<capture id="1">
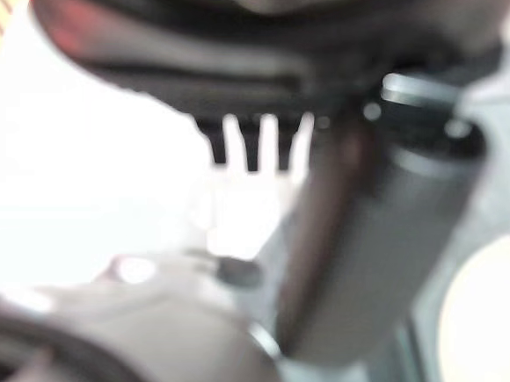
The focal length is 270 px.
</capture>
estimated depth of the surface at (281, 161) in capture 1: 13.0 cm.
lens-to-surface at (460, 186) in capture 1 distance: 4.1 cm.
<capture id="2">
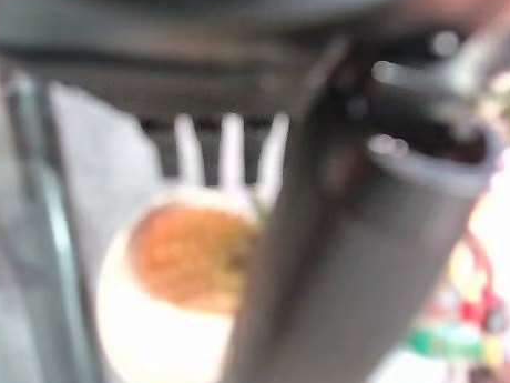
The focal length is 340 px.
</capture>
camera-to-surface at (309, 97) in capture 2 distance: 6.3 cm.
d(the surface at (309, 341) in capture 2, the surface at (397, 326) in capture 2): 1.7 cm.
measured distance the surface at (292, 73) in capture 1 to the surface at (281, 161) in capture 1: 7.7 cm.
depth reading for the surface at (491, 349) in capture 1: 19.2 cm.
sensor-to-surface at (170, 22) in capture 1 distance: 4.5 cm.
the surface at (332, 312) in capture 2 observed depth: 6.3 cm.
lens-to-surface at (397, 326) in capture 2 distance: 6.3 cm.
